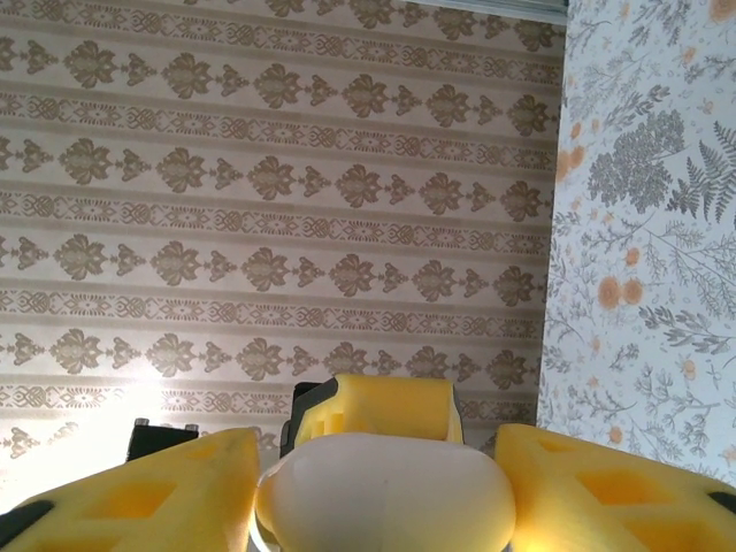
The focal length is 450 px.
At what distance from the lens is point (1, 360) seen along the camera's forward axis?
661 millimetres

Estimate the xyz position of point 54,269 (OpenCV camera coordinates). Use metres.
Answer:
(-0.473, -0.009, 0.663)

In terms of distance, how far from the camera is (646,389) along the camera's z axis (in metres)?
0.464

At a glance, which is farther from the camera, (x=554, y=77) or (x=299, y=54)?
(x=554, y=77)

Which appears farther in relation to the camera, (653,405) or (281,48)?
(281,48)

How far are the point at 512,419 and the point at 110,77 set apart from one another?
2.730ft

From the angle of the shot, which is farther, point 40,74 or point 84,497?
point 40,74

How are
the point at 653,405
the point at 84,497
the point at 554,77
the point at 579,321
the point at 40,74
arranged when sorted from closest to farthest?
the point at 84,497 < the point at 653,405 < the point at 579,321 < the point at 40,74 < the point at 554,77

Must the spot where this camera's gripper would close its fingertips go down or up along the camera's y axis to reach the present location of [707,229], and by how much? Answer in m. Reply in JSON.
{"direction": "up", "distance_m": 0.078}

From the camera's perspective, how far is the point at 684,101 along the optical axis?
43.8 centimetres

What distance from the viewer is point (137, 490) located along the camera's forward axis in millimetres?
71

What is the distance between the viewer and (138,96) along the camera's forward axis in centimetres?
66.5

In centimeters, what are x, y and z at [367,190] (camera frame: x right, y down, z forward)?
(-0.6, -13.5, 71.5)

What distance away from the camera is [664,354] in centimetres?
44.4

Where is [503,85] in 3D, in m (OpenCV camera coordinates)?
(0.217, -0.312, 0.734)

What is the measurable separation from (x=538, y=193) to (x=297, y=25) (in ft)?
1.544

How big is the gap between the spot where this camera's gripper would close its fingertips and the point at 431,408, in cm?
3.3

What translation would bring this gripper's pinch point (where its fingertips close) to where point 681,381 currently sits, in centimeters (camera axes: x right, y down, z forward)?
(29.3, 6.5, 32.9)

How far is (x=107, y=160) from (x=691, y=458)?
2.651 ft

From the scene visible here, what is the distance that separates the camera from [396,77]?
712mm

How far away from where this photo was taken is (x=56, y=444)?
0.674 metres

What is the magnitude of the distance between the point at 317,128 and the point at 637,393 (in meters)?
0.560

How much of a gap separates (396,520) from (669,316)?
469 mm

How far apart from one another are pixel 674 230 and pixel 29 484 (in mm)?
924

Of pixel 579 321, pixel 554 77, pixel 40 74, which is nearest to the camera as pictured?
pixel 579 321

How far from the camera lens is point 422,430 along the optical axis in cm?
12.0

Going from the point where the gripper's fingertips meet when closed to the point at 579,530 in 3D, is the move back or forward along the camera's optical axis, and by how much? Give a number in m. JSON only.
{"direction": "back", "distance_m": 0.032}
